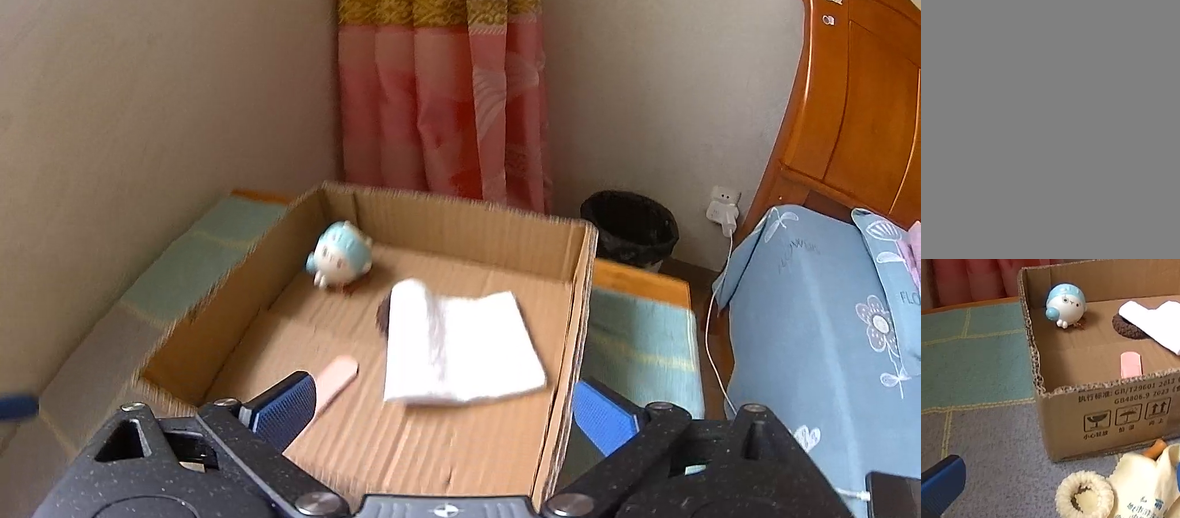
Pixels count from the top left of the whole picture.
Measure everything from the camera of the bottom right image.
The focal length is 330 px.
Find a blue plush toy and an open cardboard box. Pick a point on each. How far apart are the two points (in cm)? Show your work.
Blue plush toy: at (1065, 305), depth ≈ 36.6 cm
Open cardboard box: at (1164, 389), depth ≈ 23.2 cm
Offset in the image plane ≈ 11.7 cm
Depth offset = 36.6 - 23.2 = 13.4 cm
Straight-line distance = sqrt(offset in the image plane^2 + depth offset^2) = sqrt(11.7^2 + 13.4^2) = 17.8 cm
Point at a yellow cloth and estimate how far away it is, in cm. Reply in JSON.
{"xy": [1146, 495], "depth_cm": 20.5}
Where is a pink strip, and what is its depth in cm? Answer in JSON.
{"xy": [1131, 365], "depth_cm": 32.5}
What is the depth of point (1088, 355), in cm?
34.0
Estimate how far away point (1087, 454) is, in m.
0.262
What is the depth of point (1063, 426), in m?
0.233
